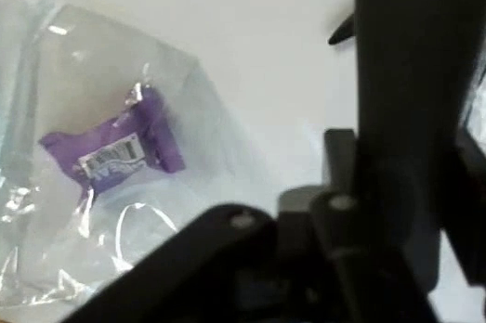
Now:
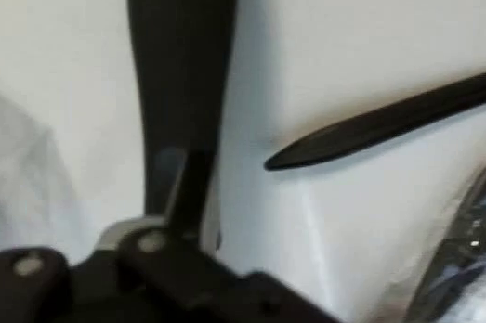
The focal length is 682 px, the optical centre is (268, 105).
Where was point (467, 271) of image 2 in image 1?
[469, 72]
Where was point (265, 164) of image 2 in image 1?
[329, 40]
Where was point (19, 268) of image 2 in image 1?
on the gripper
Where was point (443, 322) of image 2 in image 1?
[464, 110]
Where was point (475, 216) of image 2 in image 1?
hidden
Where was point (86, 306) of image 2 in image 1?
on the gripper
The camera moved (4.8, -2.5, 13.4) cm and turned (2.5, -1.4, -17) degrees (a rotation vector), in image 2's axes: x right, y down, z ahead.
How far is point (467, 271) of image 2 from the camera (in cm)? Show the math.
Same point in image 1: (469, 72)
Lens distortion: small
Corrected for the turn = (469, 72) rotated by (-2.5, 1.4, 17) degrees = (484, 164)
Disparity in y = 164 - 271 = -107 px
Pixels from centre = 164 - 105 = 59 px
Depth = (focal length × move down - pixels from centre × move ahead) / disparity = (682 × (-2.5) - 59 × 13.4) / (-107) = (-1705 - 790.6) / (-107) = -2495.6 / (-107) = 23.3 cm
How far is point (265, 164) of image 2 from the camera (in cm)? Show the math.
Same point in image 1: (329, 40)
Lens distortion: small
Corrected for the turn = (329, 40) rotated by (-2.5, 1.4, 17) degrees = (357, 92)
Disparity in x = 357 - 265 = 92 px
Pixels from centre = 357 - 268 = 89 px
Depth = (focal length × move right - pixels from centre × move ahead) / disparity = (682 × 4.8 - 89 × 13.4) / 92 = (3273.6 - 1192.6) / 92 = 2081 / 92 = 22.6 cm
